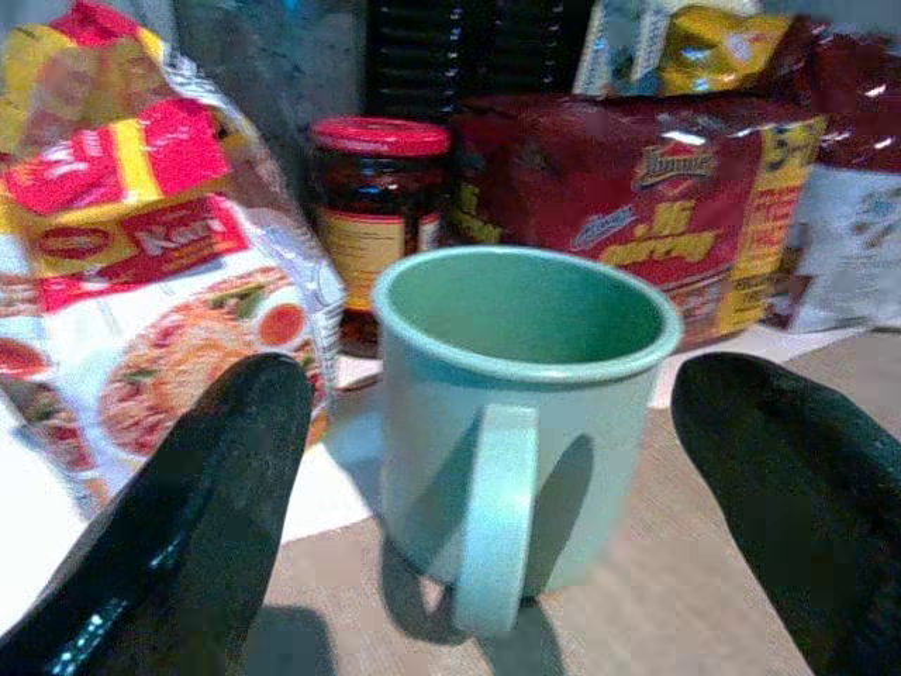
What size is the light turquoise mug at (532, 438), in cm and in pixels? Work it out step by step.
Physical span ≈ 10.6 cm
Edges: (524, 248), (539, 592)
Span in pixels = √((539 − 524)² + (592 − 248)²) = 344 px
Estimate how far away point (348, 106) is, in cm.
28.0
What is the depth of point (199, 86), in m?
0.166
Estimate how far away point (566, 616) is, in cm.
16.2
